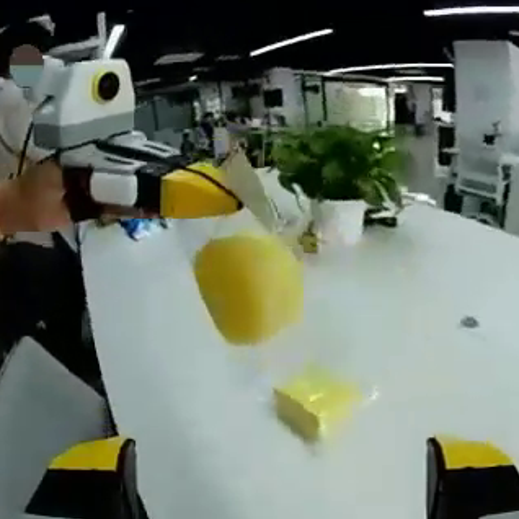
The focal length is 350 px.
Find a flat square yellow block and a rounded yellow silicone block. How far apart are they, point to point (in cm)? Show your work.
Flat square yellow block: pixel (315, 400), depth ≈ 40.3 cm
Rounded yellow silicone block: pixel (248, 286), depth ≈ 20.6 cm
Offset in the image plane ≈ 14.9 cm
Depth offset = 40.3 - 20.6 = 19.7 cm
Distance = sqrt(offset in the image plane^2 + depth offset^2) = sqrt(14.9^2 + 19.7^2) = 24.7 cm
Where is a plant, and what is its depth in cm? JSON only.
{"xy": [340, 167], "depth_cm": 77.5}
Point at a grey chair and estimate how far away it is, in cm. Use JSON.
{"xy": [41, 412], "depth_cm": 31.9}
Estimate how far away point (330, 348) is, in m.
0.552
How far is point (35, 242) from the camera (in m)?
0.996
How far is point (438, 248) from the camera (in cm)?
86.7
